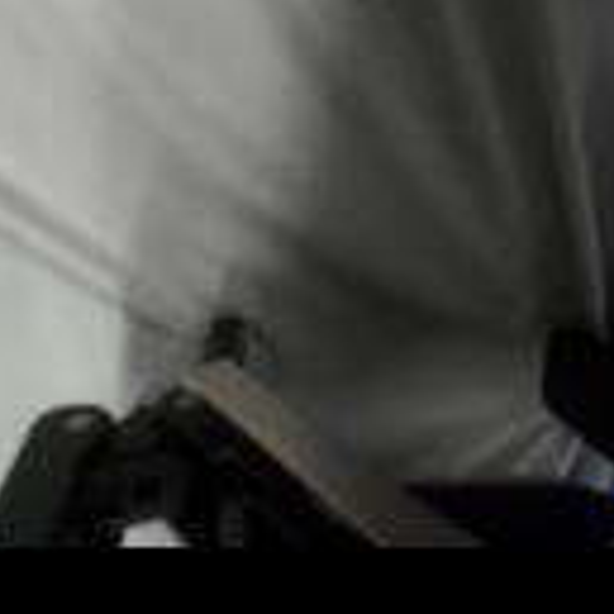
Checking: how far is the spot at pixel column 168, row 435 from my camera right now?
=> 10 centimetres
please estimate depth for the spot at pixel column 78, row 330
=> 15 centimetres
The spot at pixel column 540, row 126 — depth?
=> 13 centimetres
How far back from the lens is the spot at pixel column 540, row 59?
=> 12 centimetres
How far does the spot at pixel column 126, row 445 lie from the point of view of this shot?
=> 10 centimetres
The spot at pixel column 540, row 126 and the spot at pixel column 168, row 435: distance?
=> 10 centimetres
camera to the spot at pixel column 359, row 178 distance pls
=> 13 centimetres
